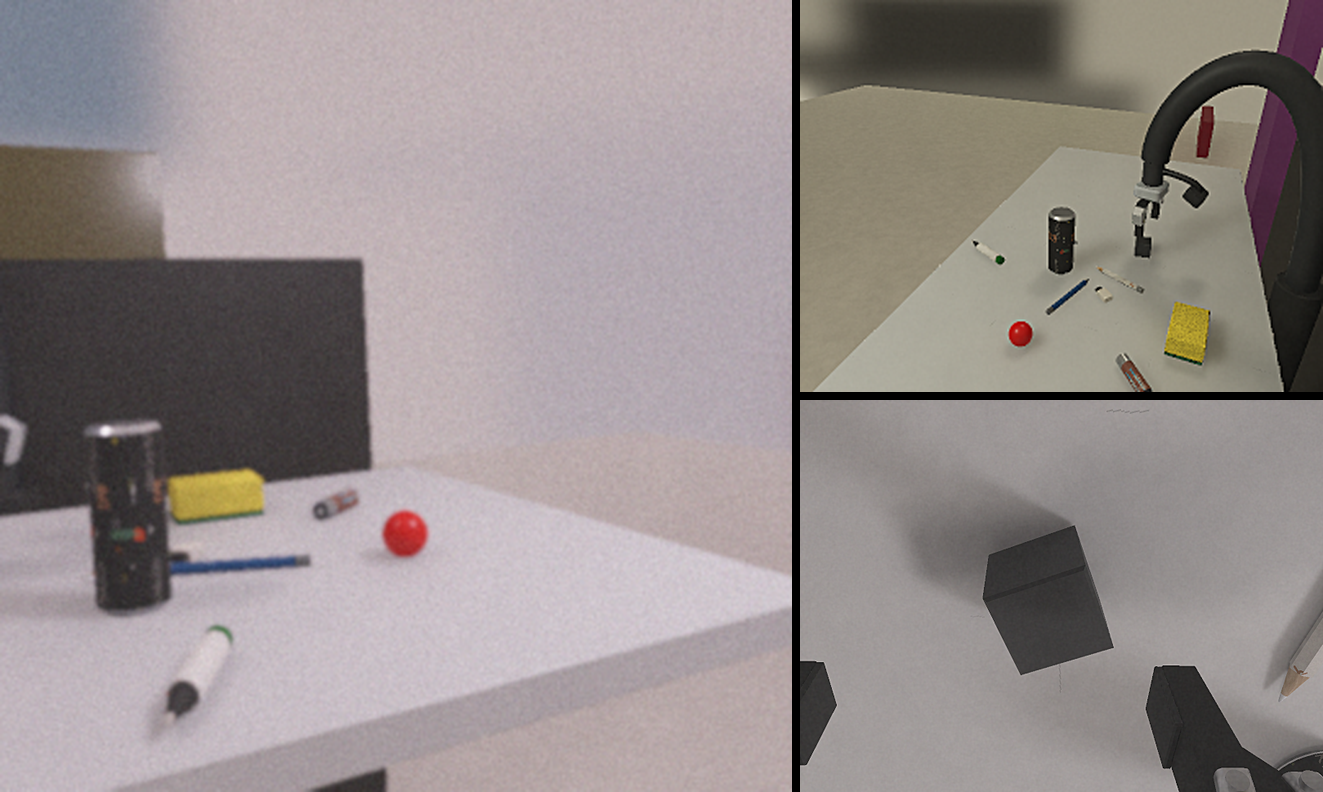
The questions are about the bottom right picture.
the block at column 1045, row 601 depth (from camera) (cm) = 14.1
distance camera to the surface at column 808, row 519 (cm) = 15.5
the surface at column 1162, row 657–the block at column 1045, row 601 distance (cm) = 8.3
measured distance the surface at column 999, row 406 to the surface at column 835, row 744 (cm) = 18.0
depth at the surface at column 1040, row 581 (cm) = 13.8
